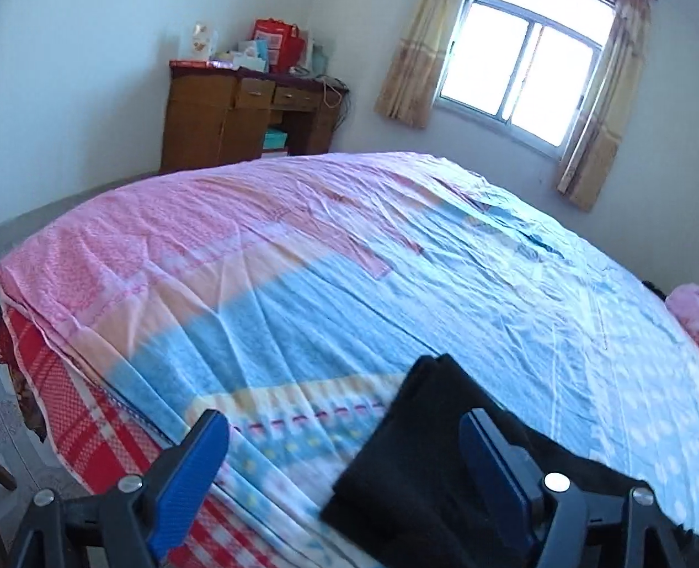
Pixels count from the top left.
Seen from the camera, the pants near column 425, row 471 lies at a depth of 145 mm.
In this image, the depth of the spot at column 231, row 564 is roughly 96 mm.
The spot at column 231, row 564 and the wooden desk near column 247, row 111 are 1875 mm apart.
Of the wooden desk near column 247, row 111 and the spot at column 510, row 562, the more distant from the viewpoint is the wooden desk near column 247, row 111.
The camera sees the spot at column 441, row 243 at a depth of 483 mm.
